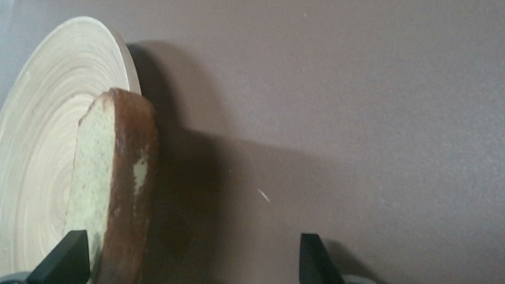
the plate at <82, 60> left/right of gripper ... left
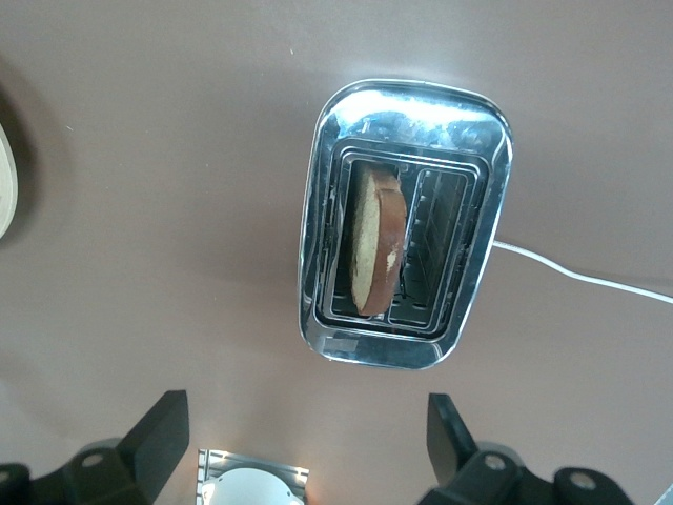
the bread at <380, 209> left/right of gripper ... right
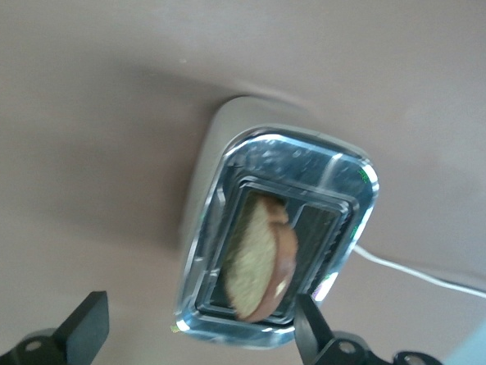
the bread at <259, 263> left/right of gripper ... right
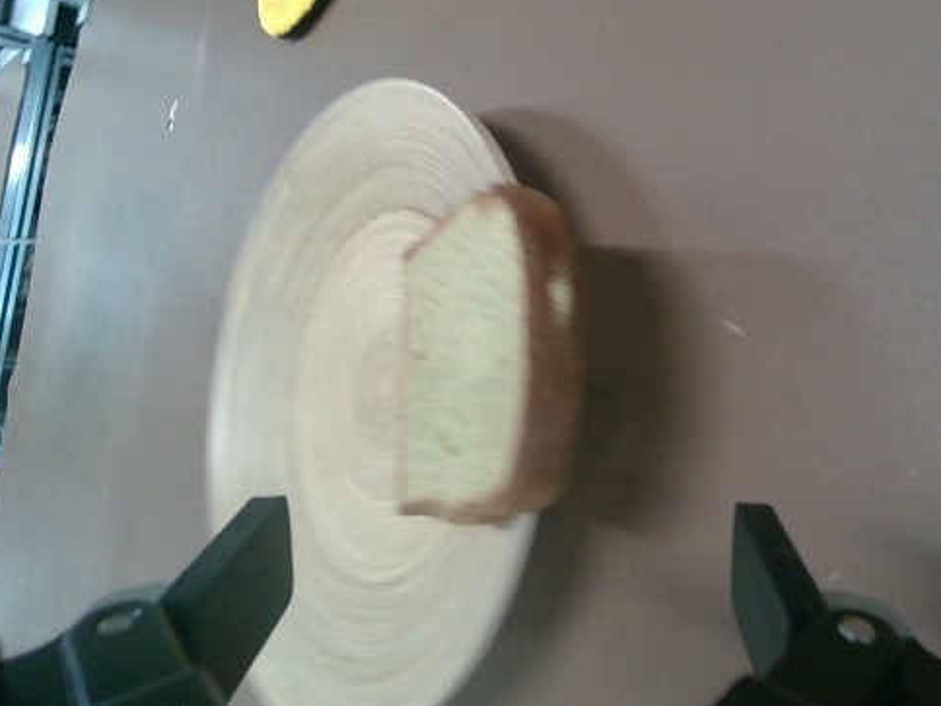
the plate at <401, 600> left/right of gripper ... left
